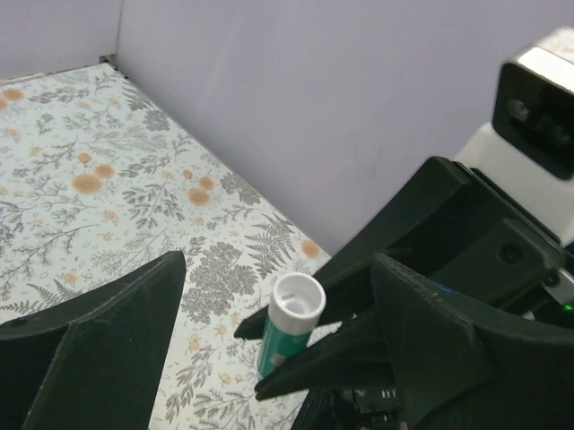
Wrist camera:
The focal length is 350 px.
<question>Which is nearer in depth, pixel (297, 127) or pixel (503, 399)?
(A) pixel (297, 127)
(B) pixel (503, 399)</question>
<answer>(B) pixel (503, 399)</answer>
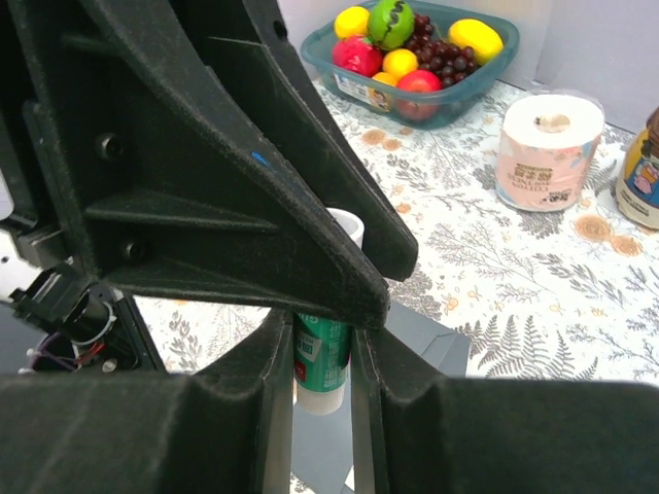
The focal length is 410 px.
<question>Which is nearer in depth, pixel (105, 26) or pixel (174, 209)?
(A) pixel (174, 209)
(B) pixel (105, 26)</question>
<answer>(B) pixel (105, 26)</answer>
